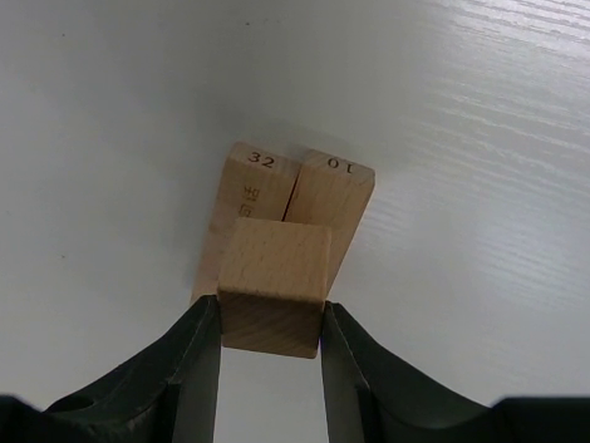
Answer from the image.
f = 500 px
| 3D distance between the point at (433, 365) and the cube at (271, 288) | 0.11 m |
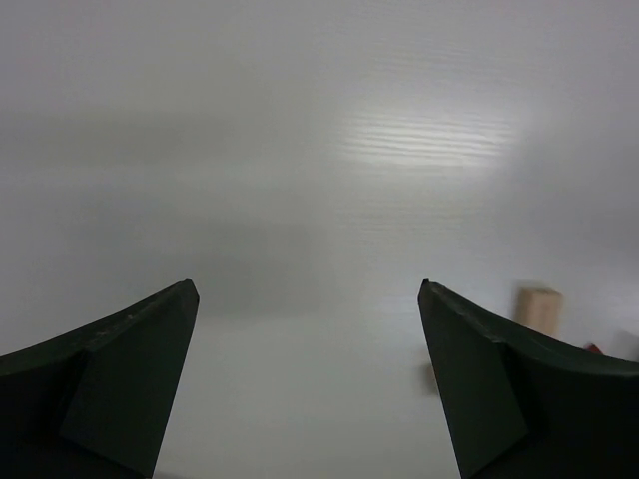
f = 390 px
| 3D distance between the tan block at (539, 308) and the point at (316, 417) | 0.19 m |
